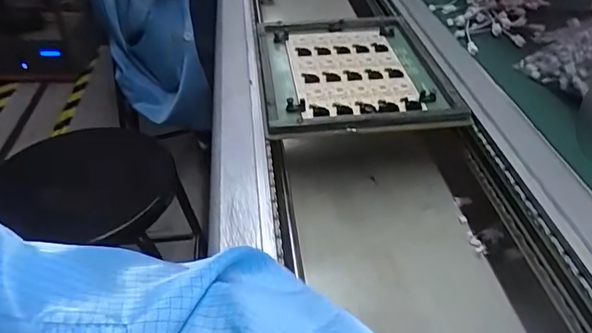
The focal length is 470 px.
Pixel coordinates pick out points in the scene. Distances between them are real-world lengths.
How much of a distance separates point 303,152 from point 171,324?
1.321 ft

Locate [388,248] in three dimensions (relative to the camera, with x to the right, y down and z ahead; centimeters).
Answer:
(9.9, 8.7, 49.6)

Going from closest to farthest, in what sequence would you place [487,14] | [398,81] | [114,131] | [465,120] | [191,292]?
[191,292] < [465,120] < [398,81] < [487,14] < [114,131]

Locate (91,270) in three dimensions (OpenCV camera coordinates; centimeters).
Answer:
(-9.5, 4.9, 22.2)

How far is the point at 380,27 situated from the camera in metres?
0.632

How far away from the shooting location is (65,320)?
7.30 inches

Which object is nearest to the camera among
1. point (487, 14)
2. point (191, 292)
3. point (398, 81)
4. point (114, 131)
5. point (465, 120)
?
point (191, 292)

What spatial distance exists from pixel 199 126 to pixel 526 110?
3.544 ft

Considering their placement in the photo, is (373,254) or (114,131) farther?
(114,131)

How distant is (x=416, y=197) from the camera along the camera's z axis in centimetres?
52.4

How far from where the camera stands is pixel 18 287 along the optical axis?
189 mm

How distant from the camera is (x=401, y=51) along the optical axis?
57.9 cm

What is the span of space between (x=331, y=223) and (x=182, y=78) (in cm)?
90.8

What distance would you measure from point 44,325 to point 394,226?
386 mm

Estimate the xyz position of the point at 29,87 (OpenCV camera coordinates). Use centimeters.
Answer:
(-112.3, -33.5, 200.0)

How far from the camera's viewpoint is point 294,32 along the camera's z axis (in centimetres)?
63.2

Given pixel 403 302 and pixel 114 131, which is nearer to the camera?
pixel 403 302

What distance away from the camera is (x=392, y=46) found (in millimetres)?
596

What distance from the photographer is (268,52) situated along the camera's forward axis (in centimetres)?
59.1

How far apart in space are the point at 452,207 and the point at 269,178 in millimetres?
220

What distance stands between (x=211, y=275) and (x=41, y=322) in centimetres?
7.4

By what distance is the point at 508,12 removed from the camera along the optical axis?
0.639m

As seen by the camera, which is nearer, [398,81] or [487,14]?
[398,81]
